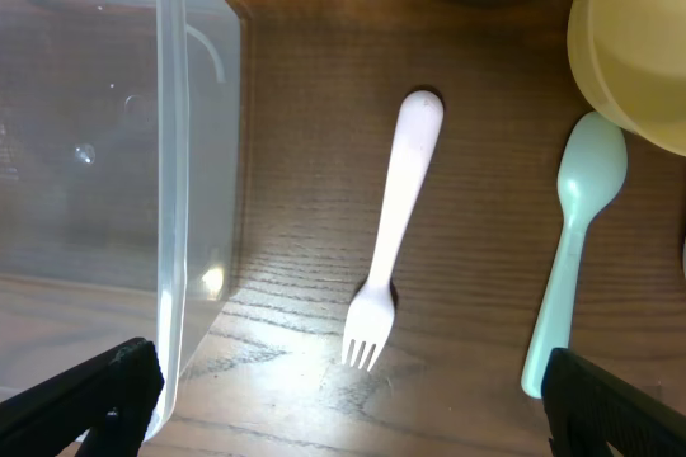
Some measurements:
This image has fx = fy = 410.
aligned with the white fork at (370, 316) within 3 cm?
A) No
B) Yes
A
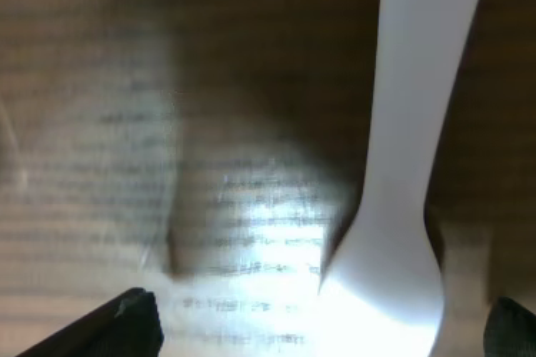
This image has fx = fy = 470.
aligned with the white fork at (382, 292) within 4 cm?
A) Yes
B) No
A
